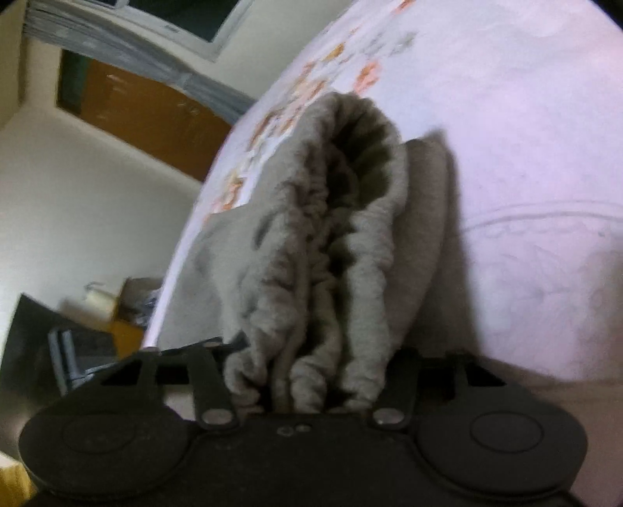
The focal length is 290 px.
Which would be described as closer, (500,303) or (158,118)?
(500,303)

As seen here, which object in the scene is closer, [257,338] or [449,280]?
[257,338]

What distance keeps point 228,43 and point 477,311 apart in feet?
6.89

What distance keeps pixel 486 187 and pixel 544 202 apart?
3.2 cm

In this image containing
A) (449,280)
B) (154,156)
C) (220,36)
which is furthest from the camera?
(154,156)

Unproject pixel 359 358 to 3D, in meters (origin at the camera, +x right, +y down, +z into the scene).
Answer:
(0.014, 0.025, 0.075)

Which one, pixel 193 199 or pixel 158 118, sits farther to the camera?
pixel 193 199

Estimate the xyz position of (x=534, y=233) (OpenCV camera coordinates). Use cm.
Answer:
(8.7, -1.2, 8.6)

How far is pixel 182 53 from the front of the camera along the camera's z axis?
4.950 ft

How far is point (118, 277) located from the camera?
6.671 feet

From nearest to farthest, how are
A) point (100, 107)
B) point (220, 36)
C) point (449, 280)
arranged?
1. point (449, 280)
2. point (220, 36)
3. point (100, 107)

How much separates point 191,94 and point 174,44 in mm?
443

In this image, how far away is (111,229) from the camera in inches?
82.10

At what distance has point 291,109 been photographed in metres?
0.47

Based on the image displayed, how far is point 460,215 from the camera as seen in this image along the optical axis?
0.12 meters

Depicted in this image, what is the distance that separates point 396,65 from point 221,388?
0.29 metres

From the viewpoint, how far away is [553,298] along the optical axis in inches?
2.83

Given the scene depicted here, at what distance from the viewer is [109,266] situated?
2.00 m

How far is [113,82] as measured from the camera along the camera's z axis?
1629 mm

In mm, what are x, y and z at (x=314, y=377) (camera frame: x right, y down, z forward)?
(2, 30, 73)

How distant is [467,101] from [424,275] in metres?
0.12

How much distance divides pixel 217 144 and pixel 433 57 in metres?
2.38

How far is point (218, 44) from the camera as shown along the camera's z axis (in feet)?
4.83
